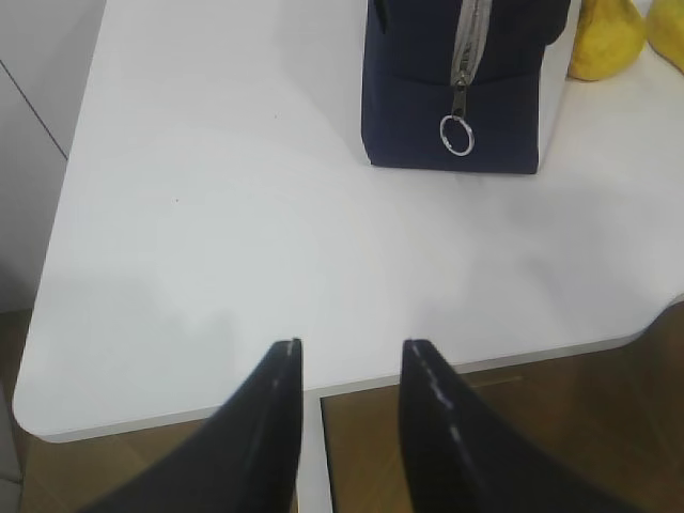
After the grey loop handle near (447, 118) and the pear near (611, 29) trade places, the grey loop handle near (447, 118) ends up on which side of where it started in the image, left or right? right
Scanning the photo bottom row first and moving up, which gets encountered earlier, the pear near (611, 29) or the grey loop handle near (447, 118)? the grey loop handle
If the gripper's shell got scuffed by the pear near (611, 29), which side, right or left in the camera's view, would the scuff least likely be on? left
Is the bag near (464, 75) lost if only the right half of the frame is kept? no
